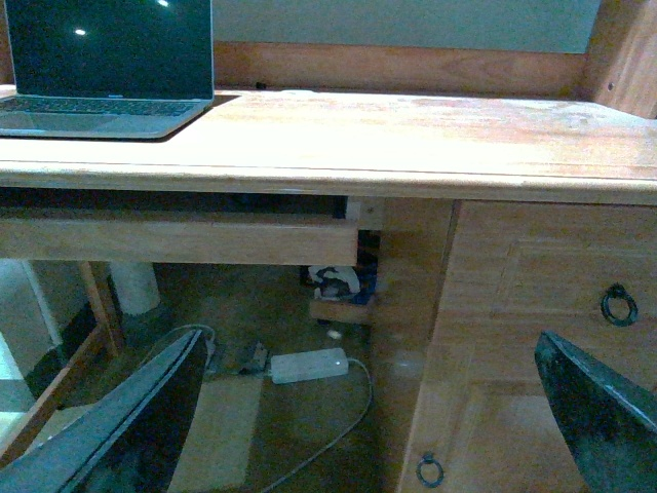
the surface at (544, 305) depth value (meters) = 0.46
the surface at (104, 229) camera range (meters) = 0.40
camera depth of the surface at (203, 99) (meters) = 0.63
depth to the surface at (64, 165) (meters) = 0.37
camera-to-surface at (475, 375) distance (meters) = 0.52
